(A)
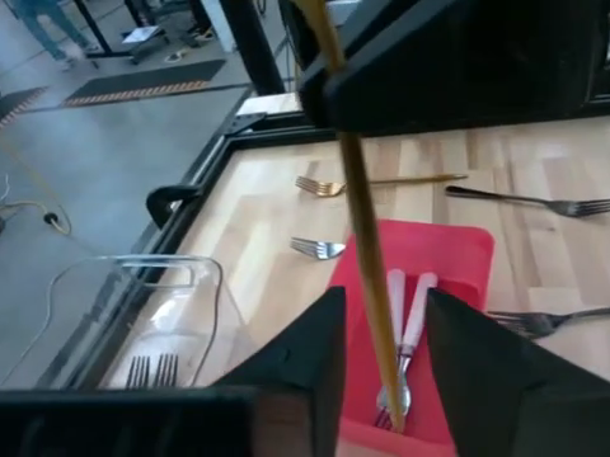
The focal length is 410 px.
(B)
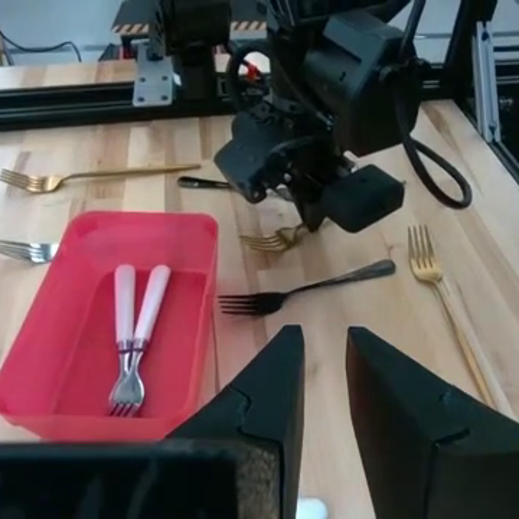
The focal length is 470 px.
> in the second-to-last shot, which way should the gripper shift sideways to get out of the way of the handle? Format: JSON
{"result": "left"}
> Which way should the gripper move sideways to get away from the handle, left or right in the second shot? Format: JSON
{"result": "right"}
